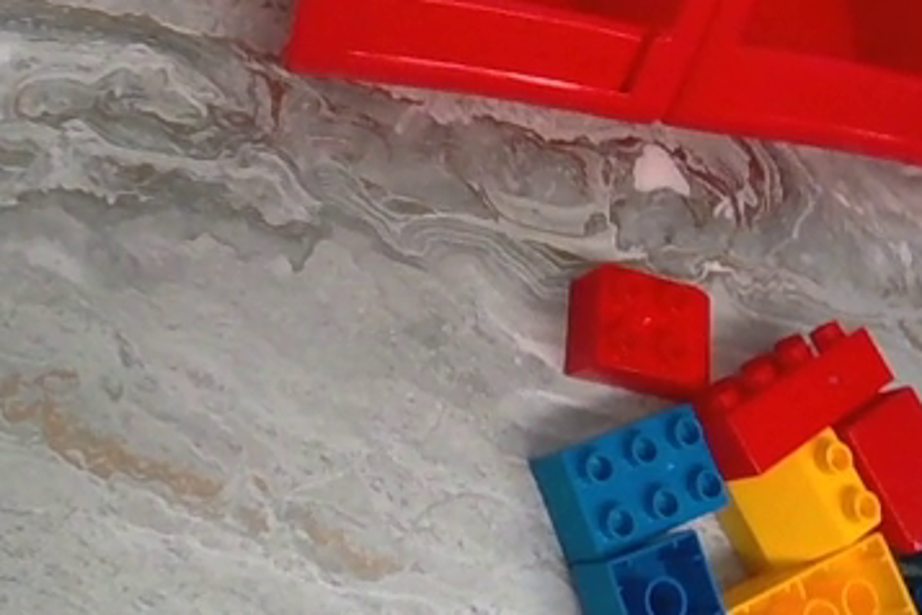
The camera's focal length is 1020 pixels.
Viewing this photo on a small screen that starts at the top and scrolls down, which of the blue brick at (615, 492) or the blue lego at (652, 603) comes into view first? the blue brick
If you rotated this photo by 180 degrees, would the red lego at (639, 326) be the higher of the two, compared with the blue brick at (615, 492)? no
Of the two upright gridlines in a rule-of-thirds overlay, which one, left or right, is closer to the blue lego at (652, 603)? right
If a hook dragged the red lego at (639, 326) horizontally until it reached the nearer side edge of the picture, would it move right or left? right
